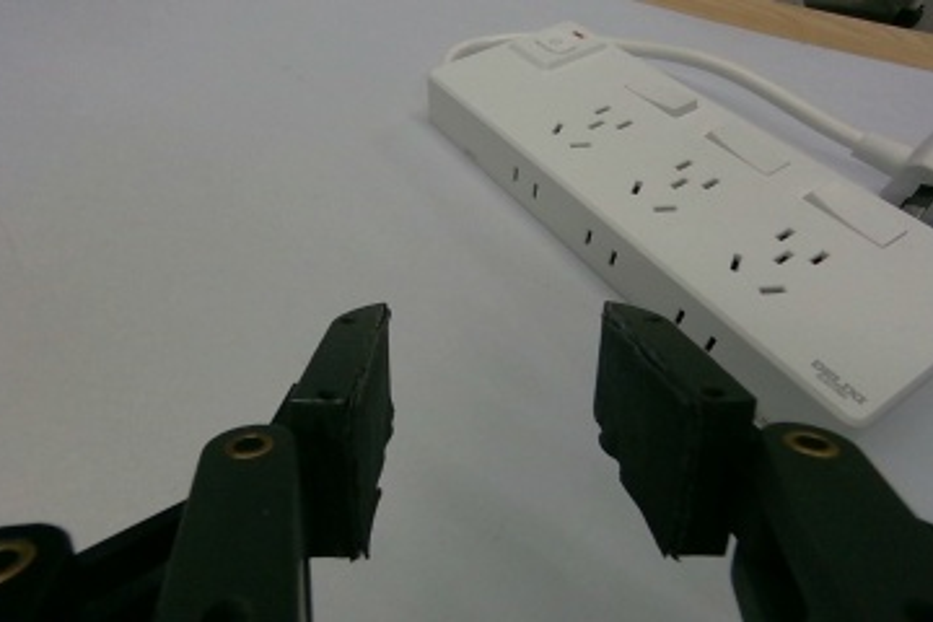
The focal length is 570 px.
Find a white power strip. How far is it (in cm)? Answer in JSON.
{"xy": [830, 299], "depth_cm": 16.7}
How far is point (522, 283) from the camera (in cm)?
20.8
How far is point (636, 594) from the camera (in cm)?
14.2
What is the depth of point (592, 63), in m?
0.25
